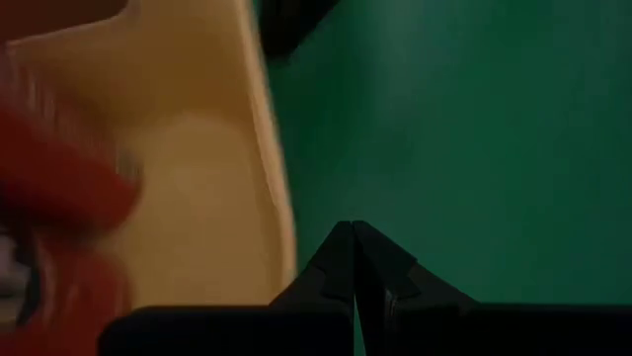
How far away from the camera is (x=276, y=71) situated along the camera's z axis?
0.747ft

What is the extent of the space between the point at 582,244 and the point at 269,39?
21.0 centimetres

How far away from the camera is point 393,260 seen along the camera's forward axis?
0.075 meters

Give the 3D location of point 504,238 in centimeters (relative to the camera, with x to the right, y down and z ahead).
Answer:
(11.0, 3.4, 18.8)

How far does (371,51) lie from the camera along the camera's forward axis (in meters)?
0.232

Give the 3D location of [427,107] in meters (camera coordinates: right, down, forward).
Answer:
(0.073, -0.050, 0.214)

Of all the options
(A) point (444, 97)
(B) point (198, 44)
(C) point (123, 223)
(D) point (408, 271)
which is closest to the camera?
(D) point (408, 271)

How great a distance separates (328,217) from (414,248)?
0.171 feet

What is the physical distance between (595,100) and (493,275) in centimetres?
14.1

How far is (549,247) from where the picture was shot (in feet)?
0.611

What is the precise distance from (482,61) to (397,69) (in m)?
0.061

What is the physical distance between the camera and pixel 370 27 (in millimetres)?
240

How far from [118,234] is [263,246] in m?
0.087

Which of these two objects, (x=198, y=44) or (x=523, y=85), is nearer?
(x=198, y=44)

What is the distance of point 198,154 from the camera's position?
200 mm

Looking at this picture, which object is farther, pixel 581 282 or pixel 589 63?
pixel 589 63

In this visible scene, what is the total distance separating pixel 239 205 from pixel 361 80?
11.9 cm

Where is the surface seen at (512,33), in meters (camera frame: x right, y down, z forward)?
(0.143, -0.110, 0.234)

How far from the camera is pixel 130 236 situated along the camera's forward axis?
0.188m

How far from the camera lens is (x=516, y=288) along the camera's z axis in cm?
18.1

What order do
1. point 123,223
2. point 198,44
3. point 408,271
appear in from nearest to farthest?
1. point 408,271
2. point 198,44
3. point 123,223

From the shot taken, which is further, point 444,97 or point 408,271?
point 444,97

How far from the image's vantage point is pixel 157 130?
0.653 feet
